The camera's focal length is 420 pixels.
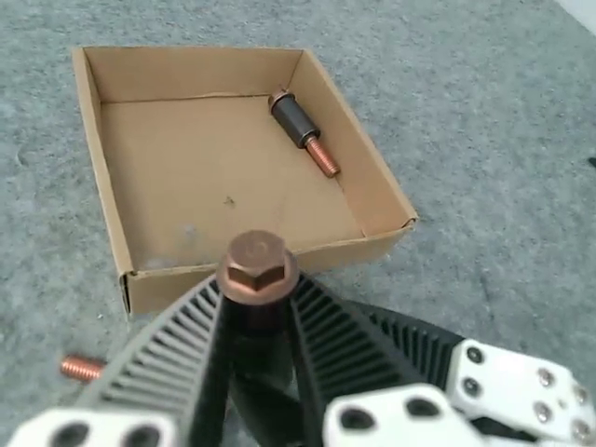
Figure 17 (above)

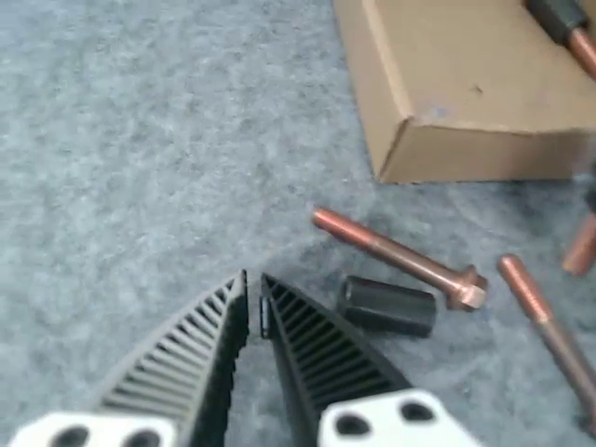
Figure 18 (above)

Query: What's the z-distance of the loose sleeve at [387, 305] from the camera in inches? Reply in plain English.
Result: Maybe 5.8 inches.
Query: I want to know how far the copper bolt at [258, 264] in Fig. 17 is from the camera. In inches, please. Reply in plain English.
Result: That's 4.4 inches.
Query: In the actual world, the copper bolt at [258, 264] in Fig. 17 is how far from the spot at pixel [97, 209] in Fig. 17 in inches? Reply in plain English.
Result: Looks like 6.3 inches.
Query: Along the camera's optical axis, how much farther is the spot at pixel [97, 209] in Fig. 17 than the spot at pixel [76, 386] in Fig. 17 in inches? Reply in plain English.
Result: 1.8 inches farther.
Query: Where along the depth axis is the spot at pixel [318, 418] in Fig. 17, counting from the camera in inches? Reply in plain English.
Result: Roughly 3.1 inches.
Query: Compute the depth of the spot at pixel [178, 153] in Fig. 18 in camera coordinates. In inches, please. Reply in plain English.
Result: Looks like 7.2 inches.
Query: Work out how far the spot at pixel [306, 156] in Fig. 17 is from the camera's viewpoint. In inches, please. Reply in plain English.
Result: Close to 12.0 inches.
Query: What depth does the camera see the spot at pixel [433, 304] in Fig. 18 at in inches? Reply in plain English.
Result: Its depth is about 5.8 inches.
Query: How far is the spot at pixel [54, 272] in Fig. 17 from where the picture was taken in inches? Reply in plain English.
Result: 8.3 inches, roughly.
